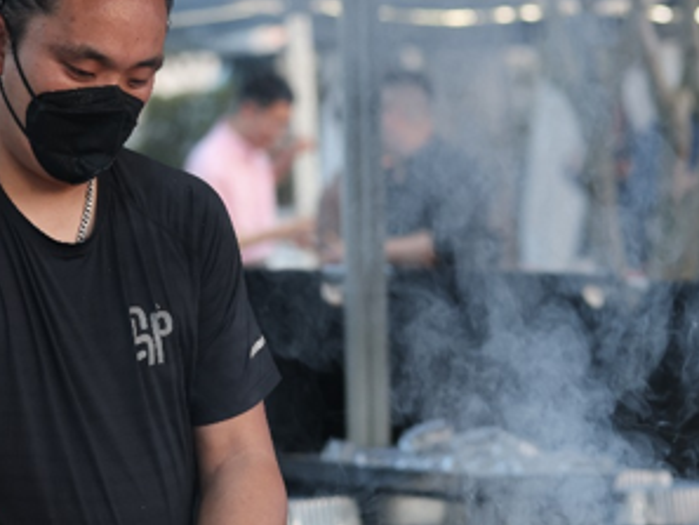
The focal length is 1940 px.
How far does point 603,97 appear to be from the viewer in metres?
10.2

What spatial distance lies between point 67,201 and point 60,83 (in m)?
0.24

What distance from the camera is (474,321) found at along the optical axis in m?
6.32

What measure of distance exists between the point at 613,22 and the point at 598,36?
16cm

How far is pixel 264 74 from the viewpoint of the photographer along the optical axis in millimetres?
8571

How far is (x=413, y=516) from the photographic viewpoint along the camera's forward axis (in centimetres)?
494

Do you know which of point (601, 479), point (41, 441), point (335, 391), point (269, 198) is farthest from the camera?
point (269, 198)

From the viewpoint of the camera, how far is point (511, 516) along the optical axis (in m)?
4.65

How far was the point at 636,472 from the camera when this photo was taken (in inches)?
187

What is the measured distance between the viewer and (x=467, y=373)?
20.1 feet

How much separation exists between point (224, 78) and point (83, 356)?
1976 cm

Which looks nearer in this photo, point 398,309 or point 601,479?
point 601,479

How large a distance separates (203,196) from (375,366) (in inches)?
103

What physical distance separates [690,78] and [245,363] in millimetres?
6875

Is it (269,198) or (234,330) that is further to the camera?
(269,198)

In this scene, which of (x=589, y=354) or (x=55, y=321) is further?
(x=589, y=354)

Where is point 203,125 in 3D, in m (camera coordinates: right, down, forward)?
(-1.72, -1.61, 22.84)

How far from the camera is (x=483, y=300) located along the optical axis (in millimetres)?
6287

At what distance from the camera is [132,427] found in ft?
9.13

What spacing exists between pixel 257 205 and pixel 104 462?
6.26 meters

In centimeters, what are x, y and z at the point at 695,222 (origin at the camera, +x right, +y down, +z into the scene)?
(166, -19, 940)

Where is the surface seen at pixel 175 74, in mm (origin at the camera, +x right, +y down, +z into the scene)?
(-2162, -2333, 24053)

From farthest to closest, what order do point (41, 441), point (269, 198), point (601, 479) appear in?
point (269, 198)
point (601, 479)
point (41, 441)
